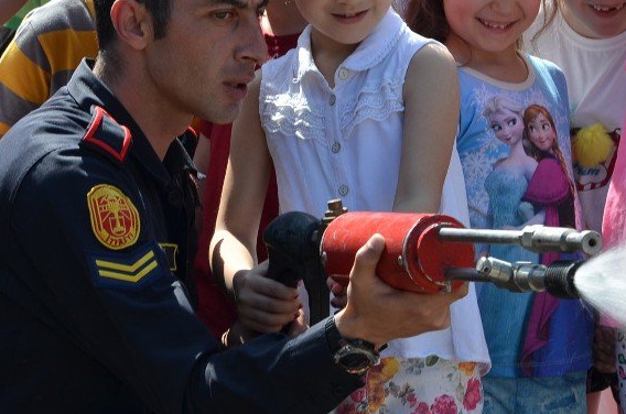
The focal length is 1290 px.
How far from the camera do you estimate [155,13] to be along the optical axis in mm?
3095

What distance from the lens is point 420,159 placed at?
127 inches

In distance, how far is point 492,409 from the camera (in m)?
3.67

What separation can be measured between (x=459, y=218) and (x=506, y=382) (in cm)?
55

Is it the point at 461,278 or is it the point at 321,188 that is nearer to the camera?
the point at 461,278

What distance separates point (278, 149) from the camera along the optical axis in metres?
3.45

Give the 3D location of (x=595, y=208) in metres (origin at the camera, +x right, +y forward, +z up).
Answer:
(0.86, 3.97, 0.00)

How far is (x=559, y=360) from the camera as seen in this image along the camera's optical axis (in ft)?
12.1

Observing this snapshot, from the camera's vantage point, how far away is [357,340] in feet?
8.61

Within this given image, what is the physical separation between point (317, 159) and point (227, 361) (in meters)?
0.85

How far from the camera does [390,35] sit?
11.1 feet

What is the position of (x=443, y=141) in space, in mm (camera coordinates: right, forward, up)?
(329, 3261, 166)

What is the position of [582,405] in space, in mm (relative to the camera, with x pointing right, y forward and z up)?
(776, 3781, -572)

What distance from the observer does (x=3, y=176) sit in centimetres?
285

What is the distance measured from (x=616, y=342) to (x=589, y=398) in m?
0.56

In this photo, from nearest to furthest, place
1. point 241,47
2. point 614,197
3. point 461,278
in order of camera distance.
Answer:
point 461,278, point 241,47, point 614,197

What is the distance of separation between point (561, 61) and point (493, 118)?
633 mm

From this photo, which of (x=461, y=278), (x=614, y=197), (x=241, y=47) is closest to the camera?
(x=461, y=278)

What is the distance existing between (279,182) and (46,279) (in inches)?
34.6

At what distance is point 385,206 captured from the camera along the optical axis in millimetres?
3333

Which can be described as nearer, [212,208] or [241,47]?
[241,47]

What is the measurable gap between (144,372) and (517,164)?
4.55 feet

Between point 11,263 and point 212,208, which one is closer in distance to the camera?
point 11,263
